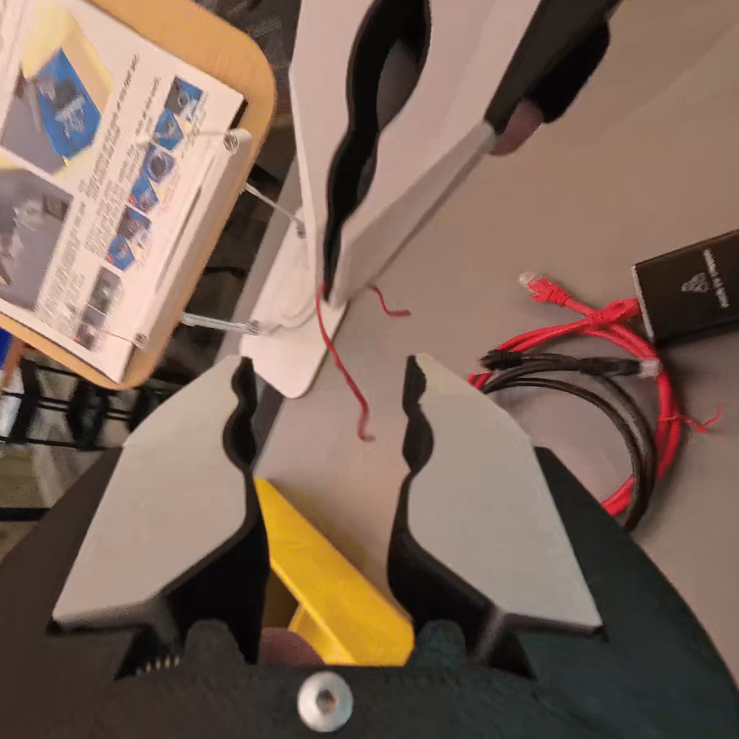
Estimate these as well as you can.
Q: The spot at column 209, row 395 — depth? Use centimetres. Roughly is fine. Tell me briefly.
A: I'd estimate 10 cm.
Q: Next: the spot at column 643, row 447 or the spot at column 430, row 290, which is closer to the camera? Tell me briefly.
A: The spot at column 643, row 447 is closer.
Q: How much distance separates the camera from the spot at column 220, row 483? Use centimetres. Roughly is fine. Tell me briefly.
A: Somewhere near 8 cm.
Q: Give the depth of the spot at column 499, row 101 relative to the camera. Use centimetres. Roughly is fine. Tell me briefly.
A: About 11 cm.
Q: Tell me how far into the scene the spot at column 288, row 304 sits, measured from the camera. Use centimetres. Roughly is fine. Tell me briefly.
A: 54 cm, roughly.
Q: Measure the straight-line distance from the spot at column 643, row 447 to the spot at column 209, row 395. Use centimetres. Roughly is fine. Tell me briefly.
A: It comes to 28 cm.
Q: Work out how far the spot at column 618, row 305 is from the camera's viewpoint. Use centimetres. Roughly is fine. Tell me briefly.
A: Roughly 30 cm.
